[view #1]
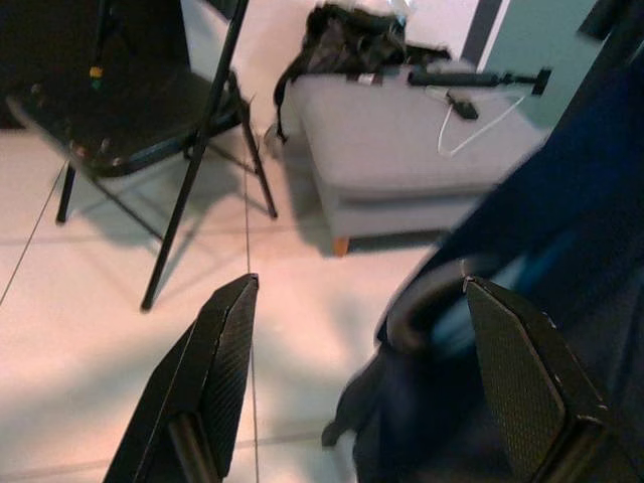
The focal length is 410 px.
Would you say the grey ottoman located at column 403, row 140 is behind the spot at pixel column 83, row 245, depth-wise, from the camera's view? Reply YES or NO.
NO.

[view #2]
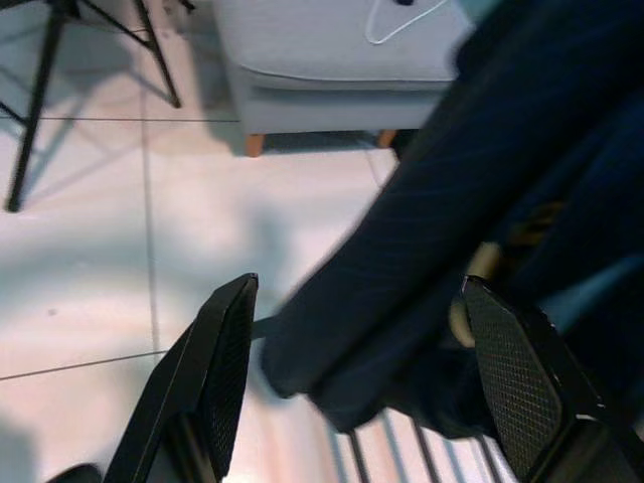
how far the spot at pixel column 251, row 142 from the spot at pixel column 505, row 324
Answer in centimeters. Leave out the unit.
82.0

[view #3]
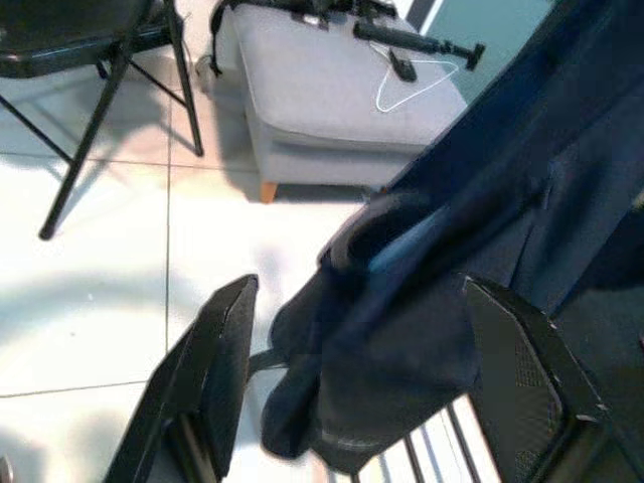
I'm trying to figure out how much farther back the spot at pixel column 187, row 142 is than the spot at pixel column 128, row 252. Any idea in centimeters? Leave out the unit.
19.6

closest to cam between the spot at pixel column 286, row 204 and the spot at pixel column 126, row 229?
spot at pixel column 126, row 229

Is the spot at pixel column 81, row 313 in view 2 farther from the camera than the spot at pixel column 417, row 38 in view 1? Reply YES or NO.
NO.

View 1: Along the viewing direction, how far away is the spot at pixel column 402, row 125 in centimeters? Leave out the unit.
84.2

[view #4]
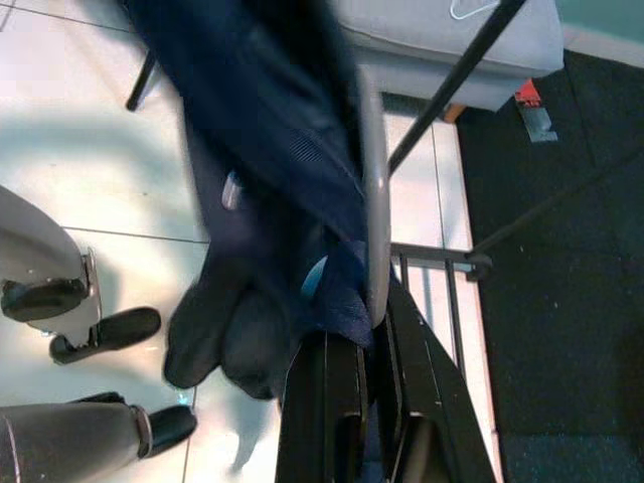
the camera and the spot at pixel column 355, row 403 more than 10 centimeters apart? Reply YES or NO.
NO.

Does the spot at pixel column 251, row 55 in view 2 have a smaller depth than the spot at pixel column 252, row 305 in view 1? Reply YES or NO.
NO.

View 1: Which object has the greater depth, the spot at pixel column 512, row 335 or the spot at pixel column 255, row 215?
spot at pixel column 255, row 215

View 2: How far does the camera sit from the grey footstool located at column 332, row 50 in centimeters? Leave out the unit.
66.3

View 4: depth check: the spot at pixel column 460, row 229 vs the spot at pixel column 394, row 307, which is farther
spot at pixel column 460, row 229

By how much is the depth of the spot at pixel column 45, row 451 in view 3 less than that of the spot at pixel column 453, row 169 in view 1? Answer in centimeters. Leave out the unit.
17.7

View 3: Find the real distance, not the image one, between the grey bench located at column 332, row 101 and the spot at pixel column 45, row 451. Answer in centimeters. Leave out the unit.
74.7

